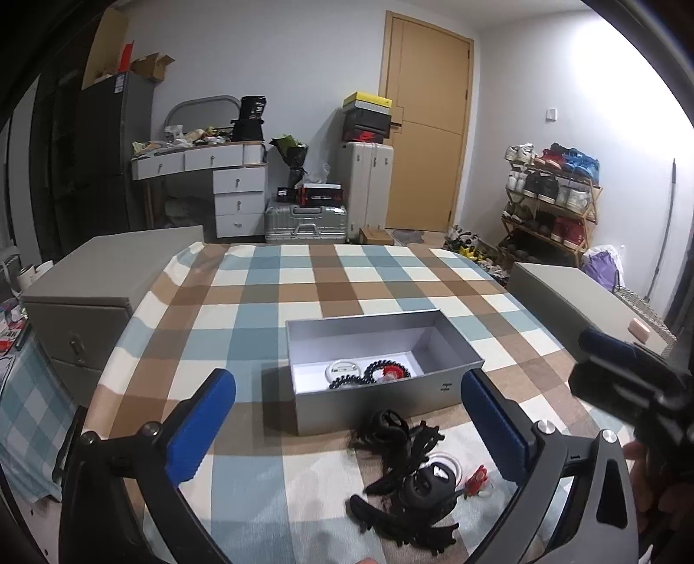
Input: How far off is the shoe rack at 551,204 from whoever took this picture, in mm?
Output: 1137mm or so.
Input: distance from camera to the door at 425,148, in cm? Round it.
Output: It's about 204cm away.
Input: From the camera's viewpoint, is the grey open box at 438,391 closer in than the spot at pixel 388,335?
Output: Yes.
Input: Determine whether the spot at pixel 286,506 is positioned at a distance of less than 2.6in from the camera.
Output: No.
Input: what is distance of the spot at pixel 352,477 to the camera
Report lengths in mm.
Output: 186mm or so.
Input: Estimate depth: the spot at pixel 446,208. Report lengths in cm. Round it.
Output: 239cm, roughly.
